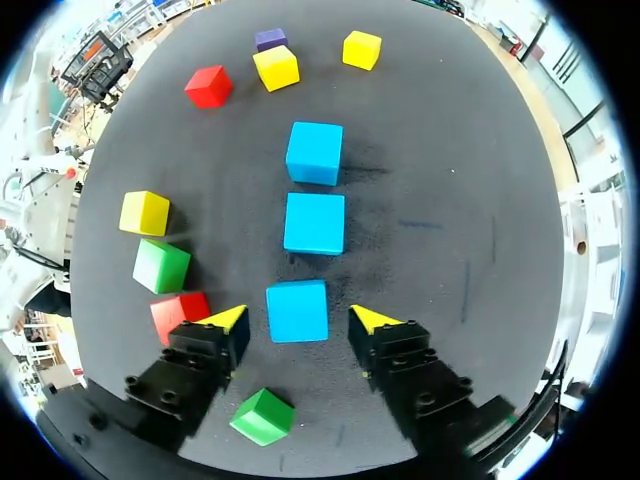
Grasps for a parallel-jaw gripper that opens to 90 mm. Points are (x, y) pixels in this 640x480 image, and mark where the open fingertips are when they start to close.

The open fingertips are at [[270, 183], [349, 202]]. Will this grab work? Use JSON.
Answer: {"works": false, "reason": "slips"}

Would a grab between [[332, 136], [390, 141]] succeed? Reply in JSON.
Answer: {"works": false, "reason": "finger_hits_object"}

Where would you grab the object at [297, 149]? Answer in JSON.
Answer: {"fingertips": [[278, 157], [355, 165]]}

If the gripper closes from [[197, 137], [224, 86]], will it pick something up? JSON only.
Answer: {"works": false, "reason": "finger_hits_object"}

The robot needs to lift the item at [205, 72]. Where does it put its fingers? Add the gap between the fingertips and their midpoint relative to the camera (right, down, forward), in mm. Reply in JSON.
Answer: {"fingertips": [[201, 116], [227, 72]], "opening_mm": 62, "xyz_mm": [-88, -135, 157]}

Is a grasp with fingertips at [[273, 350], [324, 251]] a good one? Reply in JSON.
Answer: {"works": false, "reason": "blocked"}

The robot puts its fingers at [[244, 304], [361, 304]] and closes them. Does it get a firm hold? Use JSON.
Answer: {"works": true}

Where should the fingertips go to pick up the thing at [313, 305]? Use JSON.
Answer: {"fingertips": [[260, 306], [345, 303]]}

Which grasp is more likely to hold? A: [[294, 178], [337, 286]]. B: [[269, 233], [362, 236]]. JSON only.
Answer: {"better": "B", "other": "blocked"}

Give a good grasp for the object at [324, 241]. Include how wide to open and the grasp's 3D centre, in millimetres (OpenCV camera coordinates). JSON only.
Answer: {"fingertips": [[274, 225], [359, 234]], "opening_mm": 53, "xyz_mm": [6, -2, 129]}

